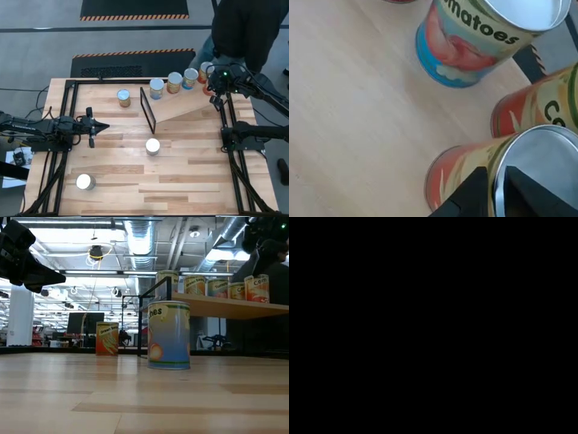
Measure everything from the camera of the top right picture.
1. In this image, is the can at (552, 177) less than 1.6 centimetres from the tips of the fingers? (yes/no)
No.
